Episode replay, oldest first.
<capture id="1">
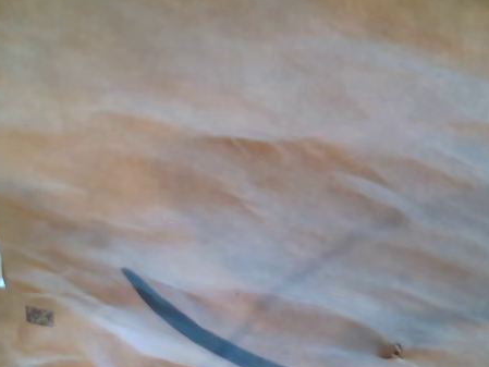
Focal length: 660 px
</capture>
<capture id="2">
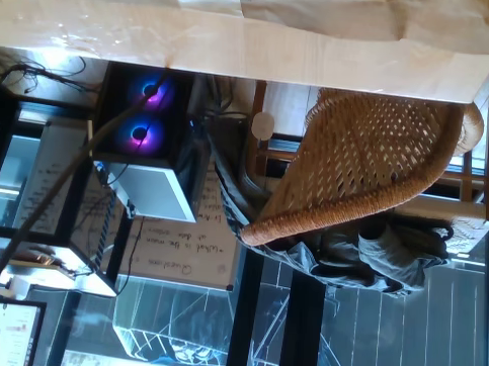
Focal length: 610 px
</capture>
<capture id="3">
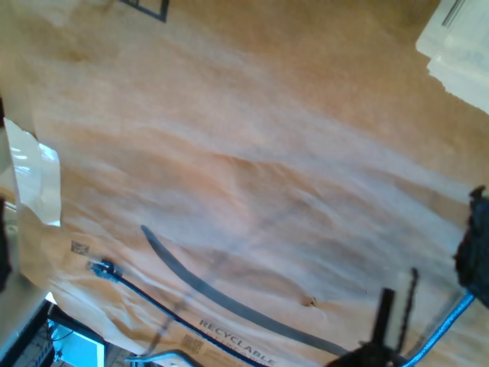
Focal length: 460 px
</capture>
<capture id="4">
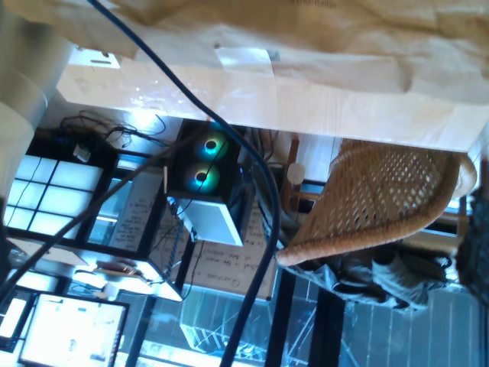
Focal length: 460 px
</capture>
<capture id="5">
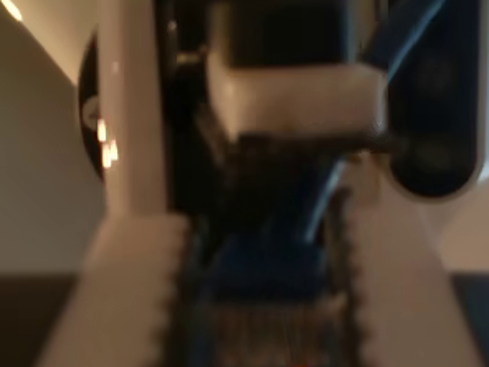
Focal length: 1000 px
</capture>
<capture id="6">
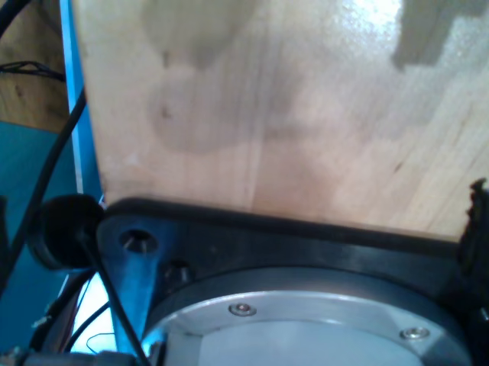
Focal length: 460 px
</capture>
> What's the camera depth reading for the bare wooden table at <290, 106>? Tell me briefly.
Somewhere near 10.9cm.
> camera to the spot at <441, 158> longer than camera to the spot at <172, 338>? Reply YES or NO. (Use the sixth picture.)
NO
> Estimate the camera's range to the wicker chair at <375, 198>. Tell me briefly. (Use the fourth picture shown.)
The camera is 121.2cm from the wicker chair at <375, 198>.
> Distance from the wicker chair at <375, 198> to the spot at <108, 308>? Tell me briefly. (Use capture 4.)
Somewhere around 130.7cm.
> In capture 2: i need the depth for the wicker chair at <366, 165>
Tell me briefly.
It's roughly 126.3cm from the lens.
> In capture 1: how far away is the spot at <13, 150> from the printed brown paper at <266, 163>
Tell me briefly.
My estimate is 12.7cm.
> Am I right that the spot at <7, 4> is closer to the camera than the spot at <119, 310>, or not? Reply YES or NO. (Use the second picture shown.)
YES
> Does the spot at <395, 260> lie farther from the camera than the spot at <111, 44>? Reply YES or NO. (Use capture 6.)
YES
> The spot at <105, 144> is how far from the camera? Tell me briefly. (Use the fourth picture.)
I'd estimate 256.1cm.
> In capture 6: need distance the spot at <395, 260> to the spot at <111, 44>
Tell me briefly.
9.9cm
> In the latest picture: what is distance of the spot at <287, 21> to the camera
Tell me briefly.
It's roughly 9.5cm from the lens.
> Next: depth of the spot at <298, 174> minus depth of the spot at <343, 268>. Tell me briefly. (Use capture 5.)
It's 2.5cm deeper.
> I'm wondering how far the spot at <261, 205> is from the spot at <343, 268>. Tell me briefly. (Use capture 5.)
Straight line: 2.8cm.
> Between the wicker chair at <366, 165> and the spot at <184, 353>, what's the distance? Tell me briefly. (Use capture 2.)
Roughly 199.2cm.
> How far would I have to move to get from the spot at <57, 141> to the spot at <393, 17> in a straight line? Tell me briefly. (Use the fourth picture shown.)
approx 255.0cm
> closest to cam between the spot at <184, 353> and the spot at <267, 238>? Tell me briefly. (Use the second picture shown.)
The spot at <267, 238> is in front.
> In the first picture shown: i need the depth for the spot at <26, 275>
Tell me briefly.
It's 41.3cm away.
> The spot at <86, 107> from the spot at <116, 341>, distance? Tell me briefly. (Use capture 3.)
I get 37.4cm.
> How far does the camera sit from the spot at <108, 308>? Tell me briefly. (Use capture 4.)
It's roughly 200.5cm from the lens.
